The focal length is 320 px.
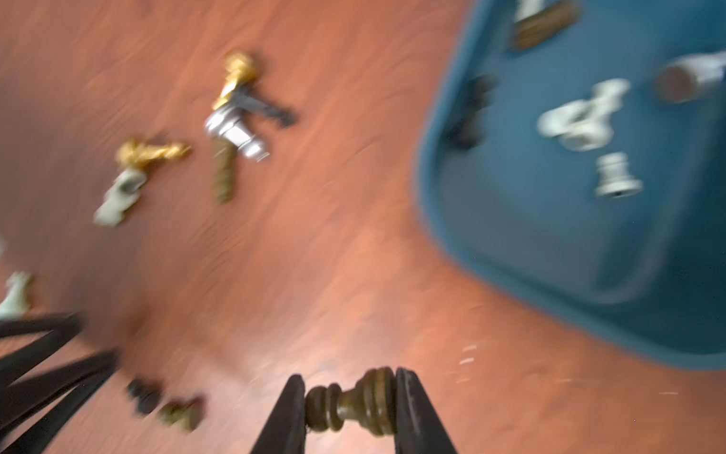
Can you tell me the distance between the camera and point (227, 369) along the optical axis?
0.224 meters

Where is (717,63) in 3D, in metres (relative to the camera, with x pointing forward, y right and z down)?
(0.196, 0.217, -0.094)

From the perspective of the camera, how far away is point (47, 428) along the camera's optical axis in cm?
19.7

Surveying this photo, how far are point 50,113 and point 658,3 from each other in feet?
1.476

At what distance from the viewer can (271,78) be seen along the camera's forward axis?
234mm

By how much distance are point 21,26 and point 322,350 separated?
1.157 feet

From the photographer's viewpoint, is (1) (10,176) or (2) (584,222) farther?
(1) (10,176)

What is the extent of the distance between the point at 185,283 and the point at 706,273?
1.038 ft

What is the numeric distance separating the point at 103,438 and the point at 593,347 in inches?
13.16

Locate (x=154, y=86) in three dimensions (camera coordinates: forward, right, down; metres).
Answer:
(0.242, -0.162, -0.102)

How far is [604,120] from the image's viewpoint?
20.6 centimetres

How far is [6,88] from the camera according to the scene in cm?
25.4

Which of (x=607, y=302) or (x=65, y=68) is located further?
(x=65, y=68)

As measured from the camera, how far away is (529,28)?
0.664 feet

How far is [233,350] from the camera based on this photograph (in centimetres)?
22.4

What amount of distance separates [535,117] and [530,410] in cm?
17.3

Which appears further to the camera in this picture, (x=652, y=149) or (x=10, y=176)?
(x=10, y=176)

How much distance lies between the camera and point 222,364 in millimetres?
224

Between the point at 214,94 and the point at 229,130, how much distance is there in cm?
3.8

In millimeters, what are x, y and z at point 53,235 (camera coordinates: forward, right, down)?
(242, -238, 6)

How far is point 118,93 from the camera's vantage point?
0.244 meters
